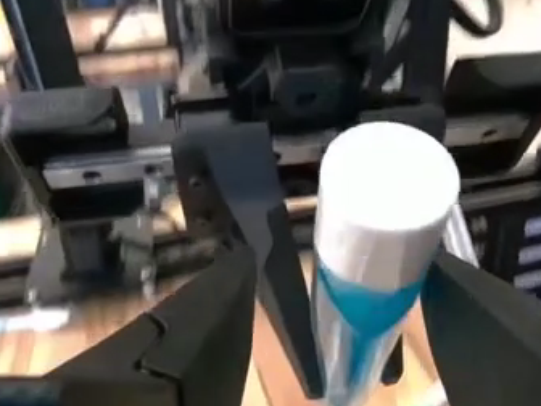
Before approaching the white cap, the arm must first move 0.005 metres right and 0.029 metres up.
